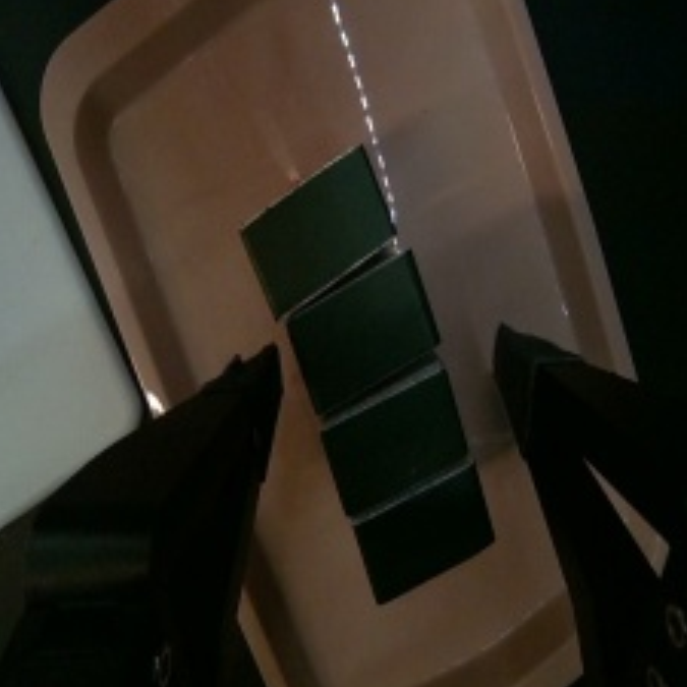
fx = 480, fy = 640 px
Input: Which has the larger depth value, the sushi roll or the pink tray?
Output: pink tray
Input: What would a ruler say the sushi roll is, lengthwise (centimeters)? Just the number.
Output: 3.5
